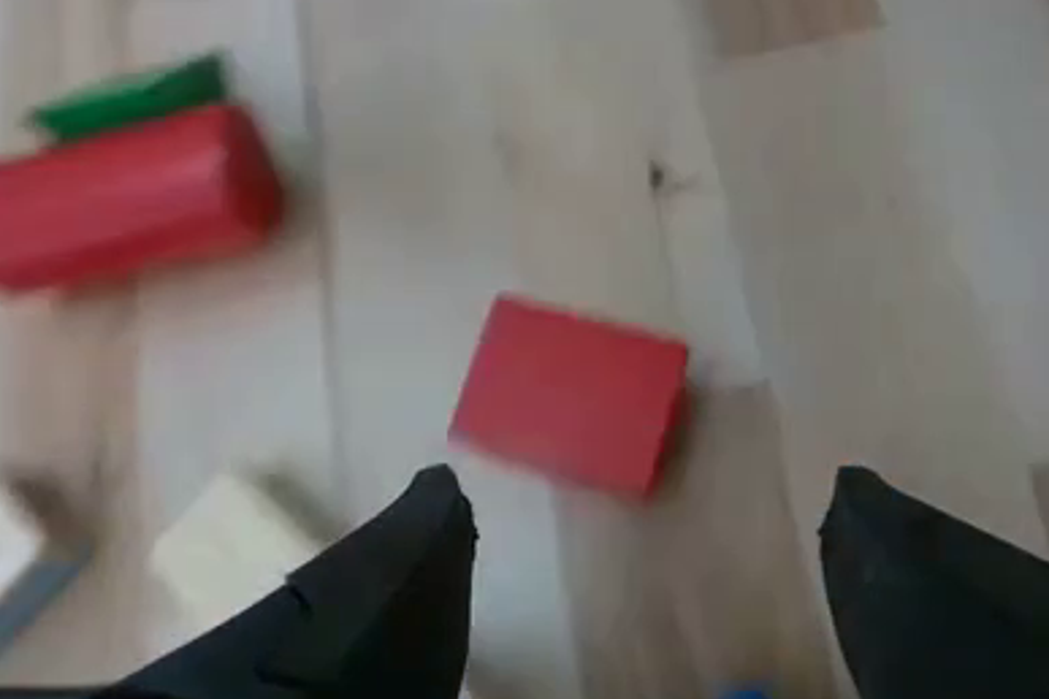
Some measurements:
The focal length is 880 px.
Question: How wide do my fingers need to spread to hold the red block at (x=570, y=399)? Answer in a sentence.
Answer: The breadth of the red block at (x=570, y=399) is about 1.5 in.

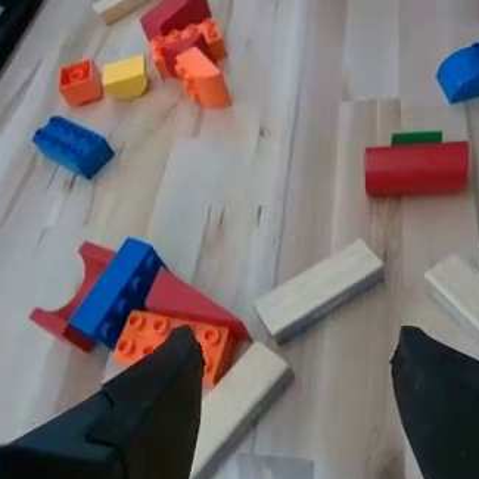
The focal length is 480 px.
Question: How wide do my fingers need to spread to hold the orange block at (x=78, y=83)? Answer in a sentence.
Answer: The breadth of the orange block at (x=78, y=83) is about 1.4 in.

